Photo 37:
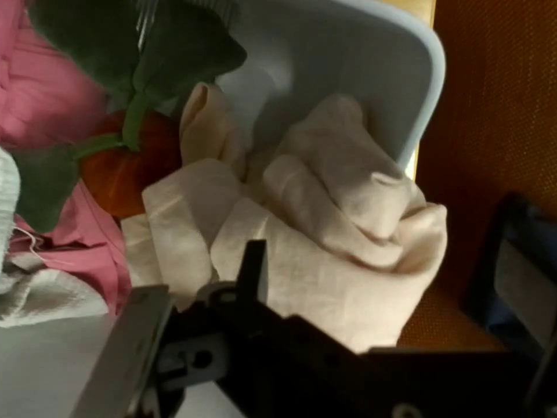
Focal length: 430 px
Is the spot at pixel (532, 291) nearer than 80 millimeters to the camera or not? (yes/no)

no

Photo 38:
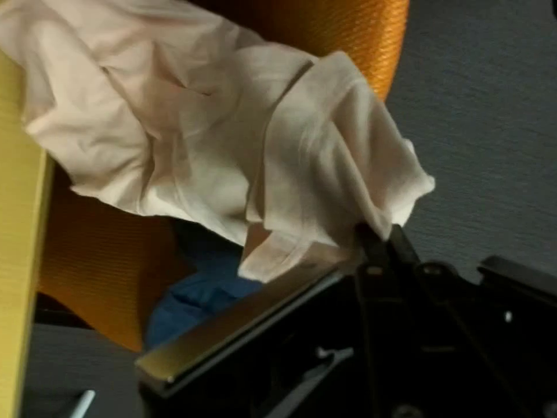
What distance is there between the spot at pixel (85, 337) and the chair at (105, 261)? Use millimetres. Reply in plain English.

Looks like 1004 millimeters.

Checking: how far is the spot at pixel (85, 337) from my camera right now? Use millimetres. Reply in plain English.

1290 millimeters from the camera.

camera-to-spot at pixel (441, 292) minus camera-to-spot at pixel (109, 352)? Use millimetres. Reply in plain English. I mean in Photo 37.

Something like 429 millimeters.

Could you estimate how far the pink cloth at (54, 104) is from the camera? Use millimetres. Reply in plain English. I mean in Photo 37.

It's roughly 324 millimeters from the lens.

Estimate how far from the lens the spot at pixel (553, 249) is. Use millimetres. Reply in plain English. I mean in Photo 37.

The camera is 386 millimeters from the spot at pixel (553, 249).

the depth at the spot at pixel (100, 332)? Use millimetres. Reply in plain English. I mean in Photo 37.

I'd estimate 355 millimeters.

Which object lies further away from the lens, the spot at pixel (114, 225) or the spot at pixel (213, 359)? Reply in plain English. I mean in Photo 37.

The spot at pixel (114, 225) is farther.

